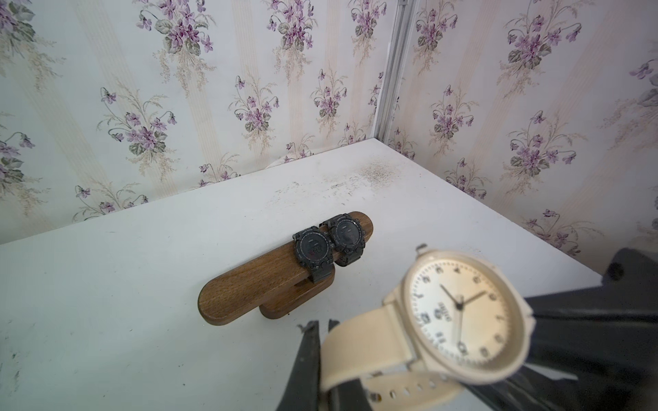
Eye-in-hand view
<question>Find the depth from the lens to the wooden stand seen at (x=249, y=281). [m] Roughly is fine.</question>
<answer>0.28 meters</answer>
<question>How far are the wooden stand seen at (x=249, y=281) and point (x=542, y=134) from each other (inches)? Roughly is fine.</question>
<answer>25 inches</answer>
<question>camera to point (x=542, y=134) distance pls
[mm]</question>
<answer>490 millimeters</answer>
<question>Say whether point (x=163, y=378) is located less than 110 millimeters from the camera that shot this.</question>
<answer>no</answer>
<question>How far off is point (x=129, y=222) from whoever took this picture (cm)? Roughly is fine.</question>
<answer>45 centimeters</answer>
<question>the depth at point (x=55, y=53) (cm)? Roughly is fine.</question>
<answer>35 centimeters</answer>
